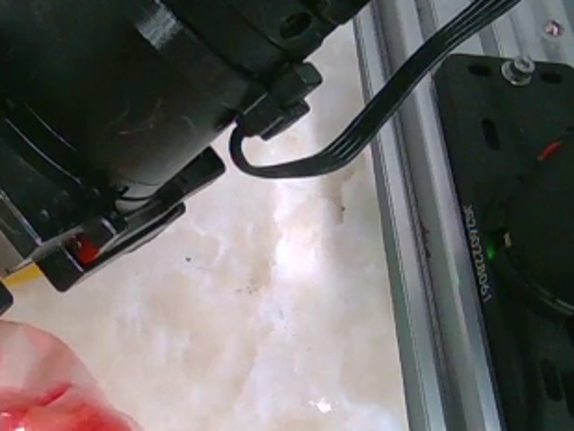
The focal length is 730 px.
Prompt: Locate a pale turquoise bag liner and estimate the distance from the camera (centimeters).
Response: not in view

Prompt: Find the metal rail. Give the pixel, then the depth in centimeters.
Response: column 415, row 326, 28.5 cm

